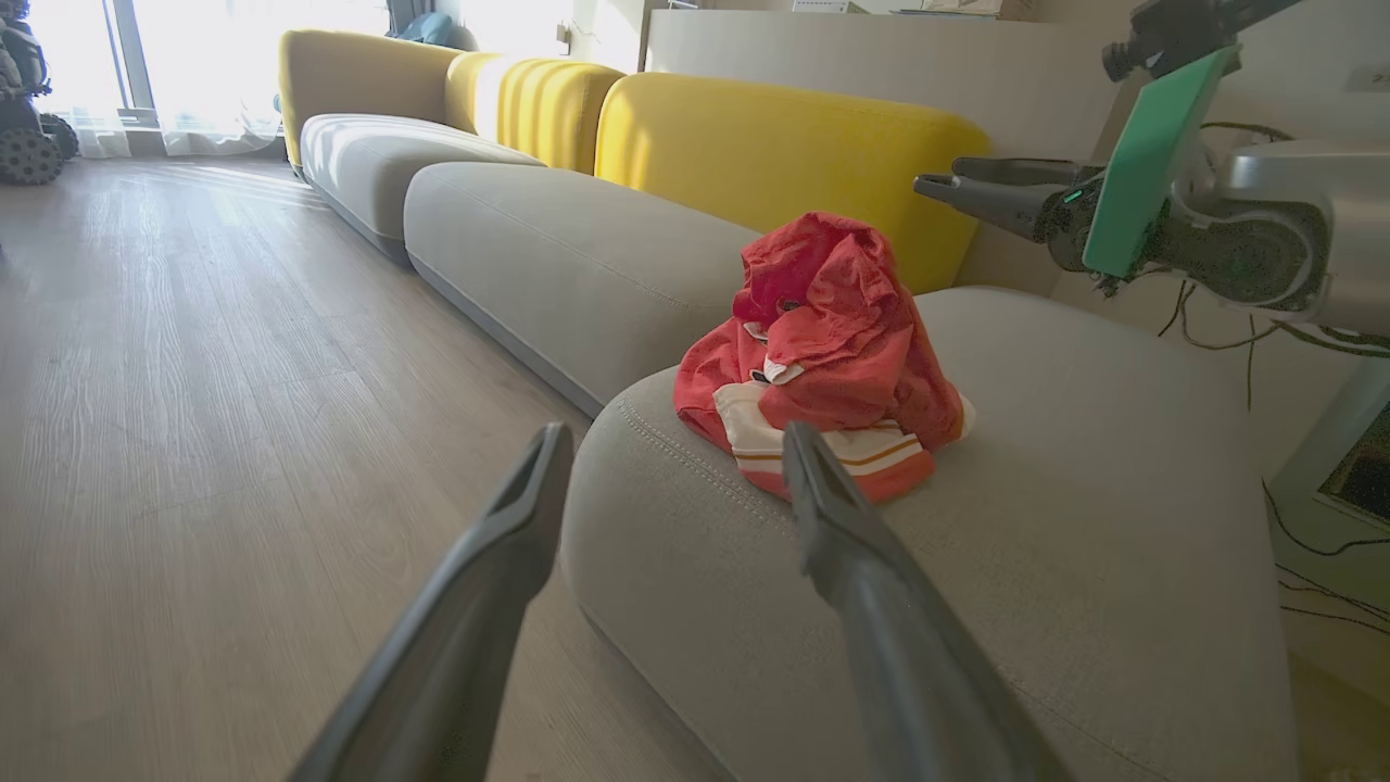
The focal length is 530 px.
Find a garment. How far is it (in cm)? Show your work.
Position in the image: (822, 335)
Opposite edges: (693, 429), (920, 322)
Span in the image = √((920 − 693)² + (429 − 322)²) = 251 px
Real span ≈ 19.9 cm
Depth = focal length × real span / span in the image = 530 × 19.9 / 251 = 42.0 cm
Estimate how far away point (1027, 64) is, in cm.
112.5
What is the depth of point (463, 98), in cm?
233.8
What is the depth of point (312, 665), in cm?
56.4
